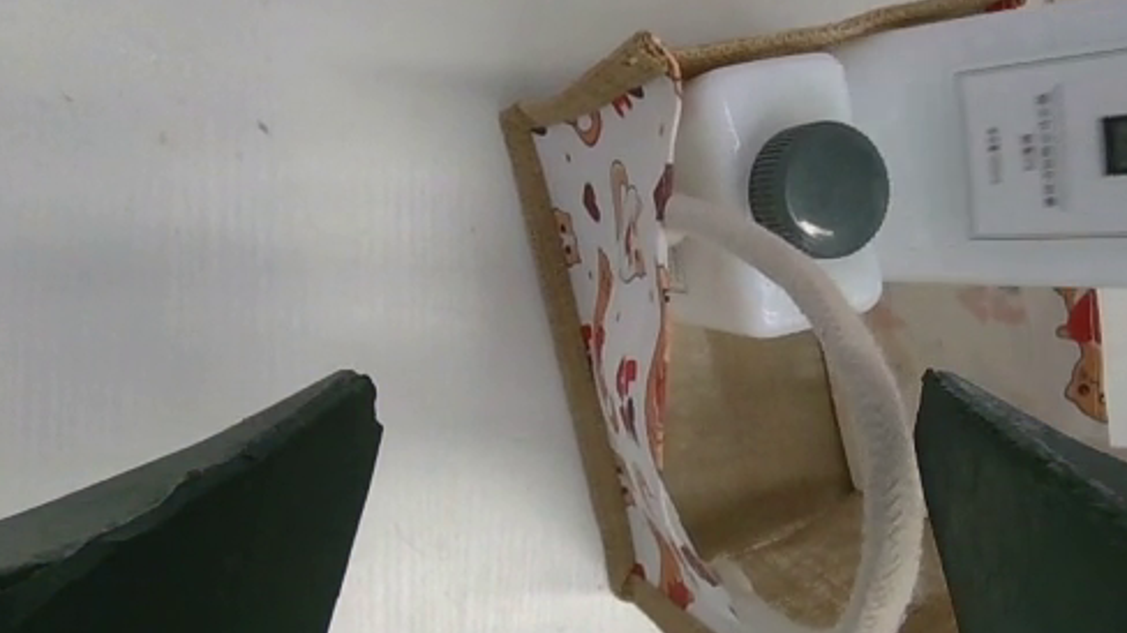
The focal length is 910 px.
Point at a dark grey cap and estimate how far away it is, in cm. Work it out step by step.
Position in the image: (818, 176)
Edges: (764, 149), (881, 222)
Span in pixels = sqrt((881 - 764)**2 + (222 - 149)**2) = 138 px
Actual span ~ 3.6 cm
Distance = focal length * actual span / span in pixels = 910 * 3.6 / 138 = 23.7 cm
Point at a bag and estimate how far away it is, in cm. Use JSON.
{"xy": [797, 581], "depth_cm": 33.7}
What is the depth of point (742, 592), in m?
0.257
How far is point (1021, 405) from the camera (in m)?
0.325
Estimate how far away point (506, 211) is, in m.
0.382
